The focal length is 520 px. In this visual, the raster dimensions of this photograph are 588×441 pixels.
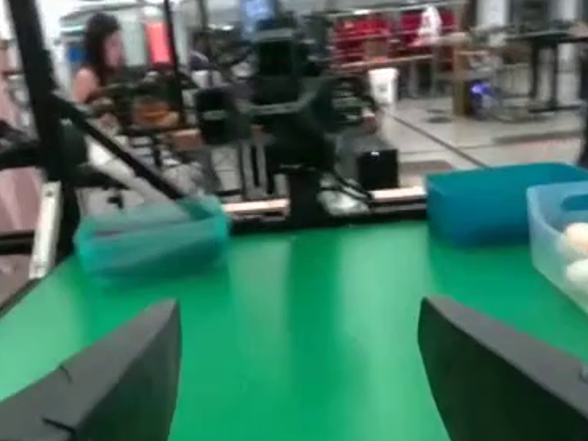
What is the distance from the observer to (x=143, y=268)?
64.0 cm

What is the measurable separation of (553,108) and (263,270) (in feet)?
17.47

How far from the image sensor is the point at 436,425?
0.35m

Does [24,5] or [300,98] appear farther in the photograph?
[24,5]

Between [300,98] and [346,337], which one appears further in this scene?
[300,98]

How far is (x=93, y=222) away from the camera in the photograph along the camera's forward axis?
0.70m

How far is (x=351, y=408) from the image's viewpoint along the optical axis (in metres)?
0.38

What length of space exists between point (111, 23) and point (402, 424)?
2878 mm

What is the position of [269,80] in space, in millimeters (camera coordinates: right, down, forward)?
(-28, -157, 590)

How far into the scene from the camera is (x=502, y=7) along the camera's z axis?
16.892ft

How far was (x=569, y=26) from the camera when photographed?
502.0cm

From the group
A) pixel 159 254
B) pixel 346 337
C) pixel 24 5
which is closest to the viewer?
pixel 346 337

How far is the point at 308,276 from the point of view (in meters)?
0.61

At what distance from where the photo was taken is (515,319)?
1.573 ft

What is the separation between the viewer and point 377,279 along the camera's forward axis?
1.928 feet

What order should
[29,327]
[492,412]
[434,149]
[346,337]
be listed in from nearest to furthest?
[492,412] < [346,337] < [29,327] < [434,149]

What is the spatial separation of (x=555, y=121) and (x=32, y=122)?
537.0 cm

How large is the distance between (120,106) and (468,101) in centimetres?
386.5

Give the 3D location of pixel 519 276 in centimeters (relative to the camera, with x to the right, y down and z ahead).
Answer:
(23.6, 5.9, 56.6)

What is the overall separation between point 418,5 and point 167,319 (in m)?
5.81

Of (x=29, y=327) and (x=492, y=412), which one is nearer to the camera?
(x=492, y=412)

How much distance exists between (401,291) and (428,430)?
0.709 ft

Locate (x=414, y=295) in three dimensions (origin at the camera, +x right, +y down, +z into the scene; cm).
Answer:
(12.1, 7.7, 54.0)
